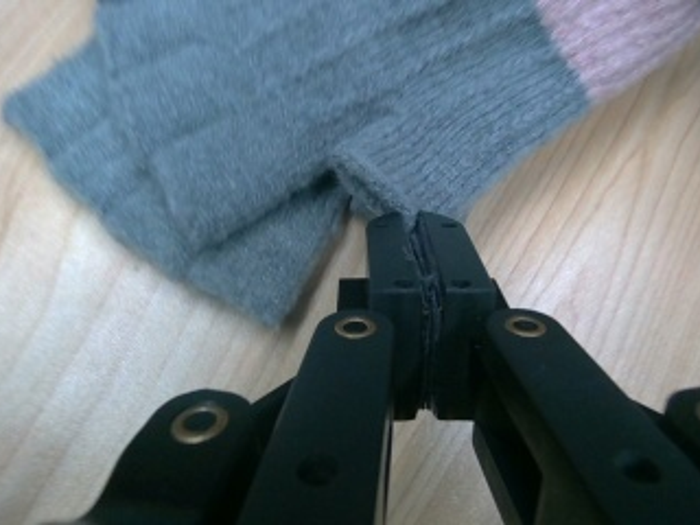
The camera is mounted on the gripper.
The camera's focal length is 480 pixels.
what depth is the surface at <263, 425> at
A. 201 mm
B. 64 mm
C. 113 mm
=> B
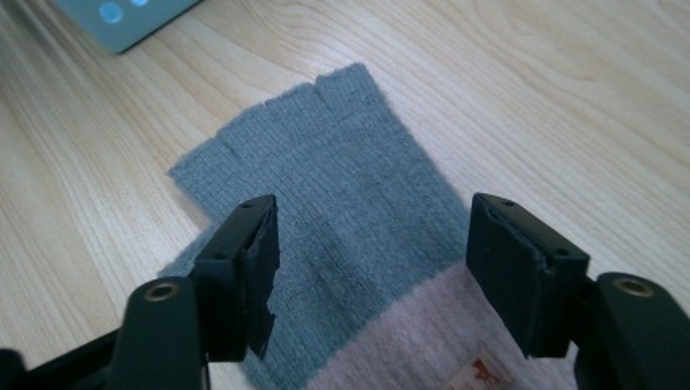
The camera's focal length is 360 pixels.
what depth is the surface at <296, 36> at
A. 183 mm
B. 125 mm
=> A
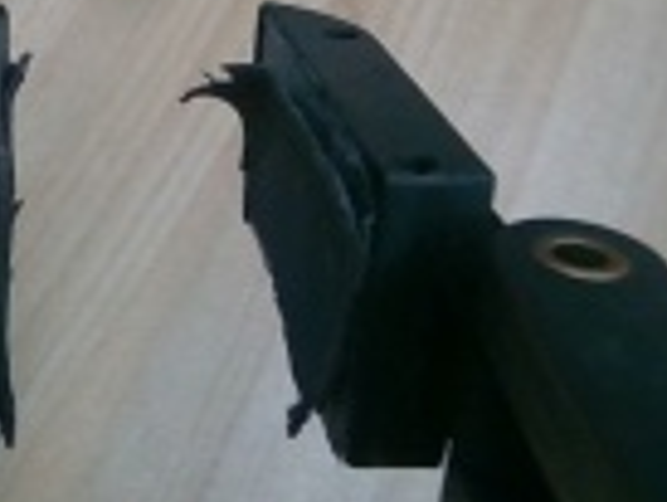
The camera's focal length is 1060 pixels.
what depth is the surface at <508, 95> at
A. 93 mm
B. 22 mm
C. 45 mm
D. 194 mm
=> D
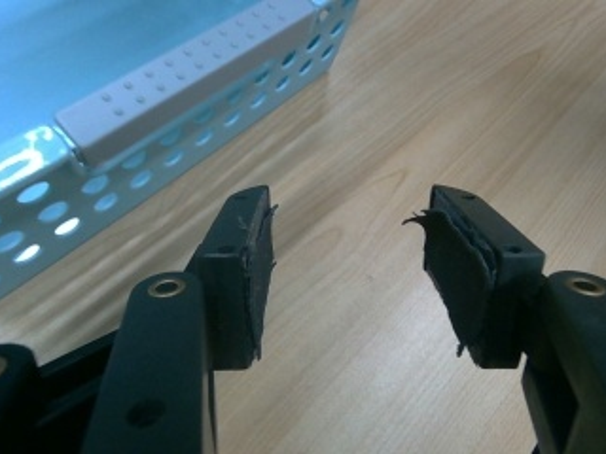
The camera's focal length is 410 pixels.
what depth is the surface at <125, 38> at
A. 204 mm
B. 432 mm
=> A
